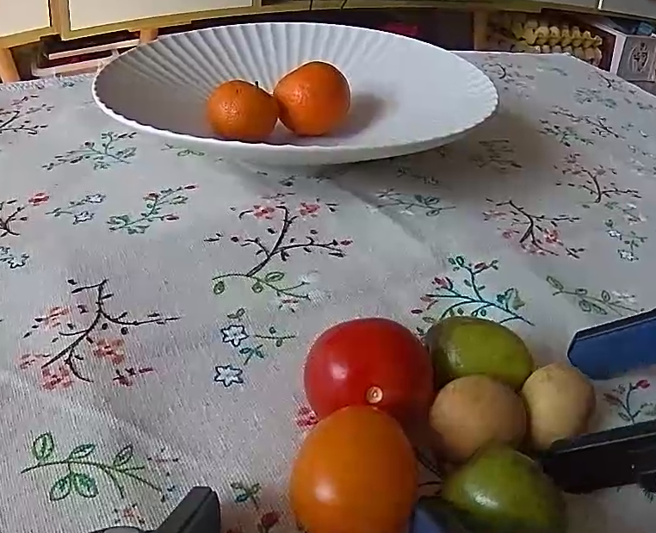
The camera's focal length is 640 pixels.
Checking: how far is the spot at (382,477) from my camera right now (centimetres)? 14.3 centimetres
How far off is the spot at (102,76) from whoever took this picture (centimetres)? 31.3 centimetres
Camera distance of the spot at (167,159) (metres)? 0.325 metres
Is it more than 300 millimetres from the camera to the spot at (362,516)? no
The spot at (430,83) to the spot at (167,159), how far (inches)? 6.1 inches
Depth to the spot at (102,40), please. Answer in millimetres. 1151 millimetres
